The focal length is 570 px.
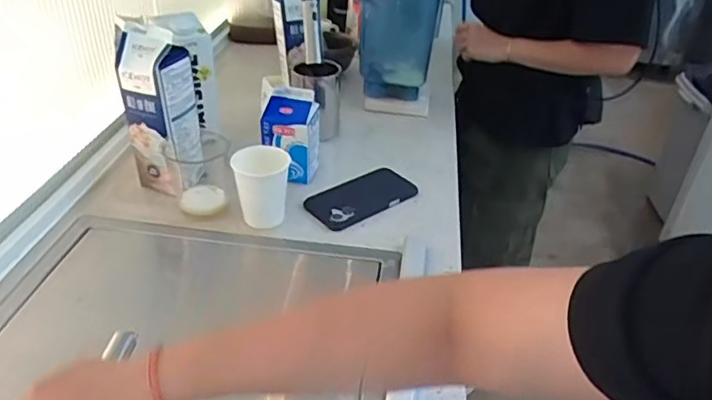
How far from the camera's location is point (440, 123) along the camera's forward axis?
1.02 metres

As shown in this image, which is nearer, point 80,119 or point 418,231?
point 418,231

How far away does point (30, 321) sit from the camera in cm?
60.0

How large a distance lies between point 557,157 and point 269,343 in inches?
33.07

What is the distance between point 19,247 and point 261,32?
0.71 m

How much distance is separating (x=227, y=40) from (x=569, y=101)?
74.1 cm

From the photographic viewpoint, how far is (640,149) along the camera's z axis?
2409 millimetres

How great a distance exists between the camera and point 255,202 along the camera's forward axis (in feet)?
2.42

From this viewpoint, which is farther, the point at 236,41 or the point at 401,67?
the point at 236,41

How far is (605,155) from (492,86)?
135.0 cm

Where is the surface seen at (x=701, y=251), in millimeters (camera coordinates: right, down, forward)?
(154, 23, 254)

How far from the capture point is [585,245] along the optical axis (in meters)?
1.68

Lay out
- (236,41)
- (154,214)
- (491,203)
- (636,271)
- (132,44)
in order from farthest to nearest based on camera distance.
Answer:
(236,41) > (491,203) > (154,214) > (132,44) > (636,271)

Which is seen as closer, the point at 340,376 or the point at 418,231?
the point at 340,376

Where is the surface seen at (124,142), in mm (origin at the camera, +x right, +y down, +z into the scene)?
(-322, -80, 791)

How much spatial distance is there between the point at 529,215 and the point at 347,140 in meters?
0.44

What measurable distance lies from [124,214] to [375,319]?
0.58m

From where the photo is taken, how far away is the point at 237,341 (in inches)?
14.60

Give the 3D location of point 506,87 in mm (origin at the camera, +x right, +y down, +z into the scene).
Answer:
(279, -208, 1051)

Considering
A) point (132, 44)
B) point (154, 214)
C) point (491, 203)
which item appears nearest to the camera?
point (132, 44)

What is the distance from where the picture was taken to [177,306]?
2.901ft

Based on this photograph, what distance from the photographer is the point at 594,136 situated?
2138mm

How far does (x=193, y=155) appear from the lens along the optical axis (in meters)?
0.79
